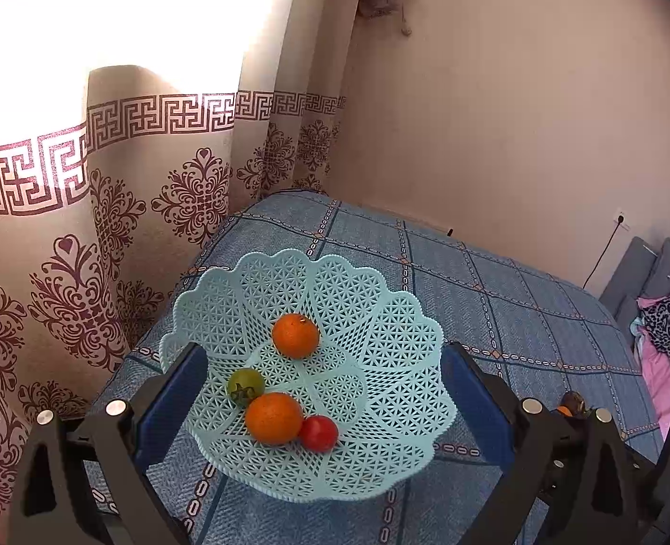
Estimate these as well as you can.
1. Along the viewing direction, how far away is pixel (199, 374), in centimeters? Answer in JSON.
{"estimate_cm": 9.6}
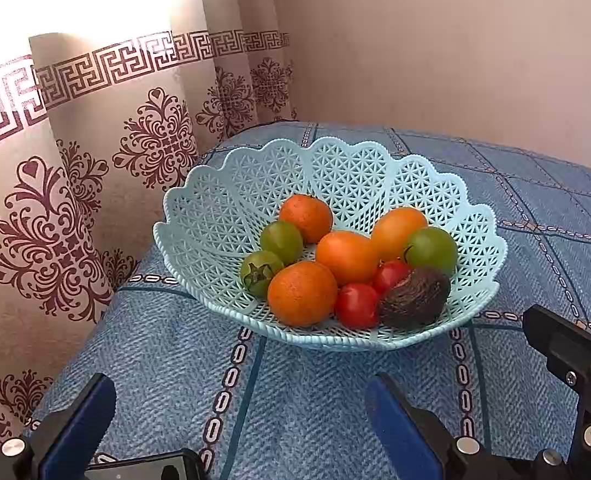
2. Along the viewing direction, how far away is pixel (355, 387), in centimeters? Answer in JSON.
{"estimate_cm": 16.1}
